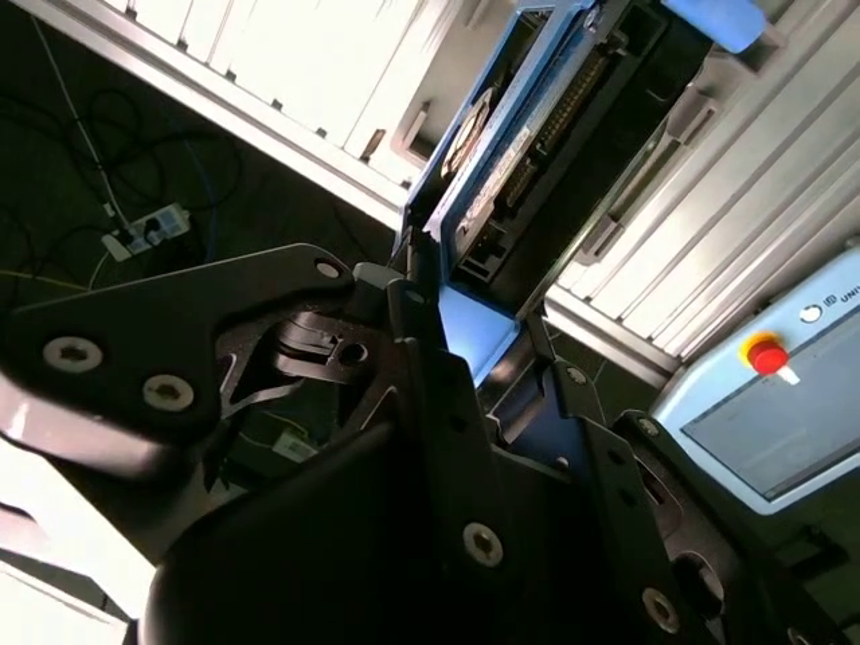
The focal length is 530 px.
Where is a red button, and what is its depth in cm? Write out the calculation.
Pixel: (766, 355)
Opposite edges: (759, 343), (777, 371)
Span in the image = √((777 - 759)² + (371 - 343)²) = 33 px
Real span ≈ 2.9 cm
Depth = focal length · real span / span in the image = 530 · 2.9 / 33 = 46.6 cm
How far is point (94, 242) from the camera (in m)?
1.380
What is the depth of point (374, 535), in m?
0.068
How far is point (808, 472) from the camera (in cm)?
55.1
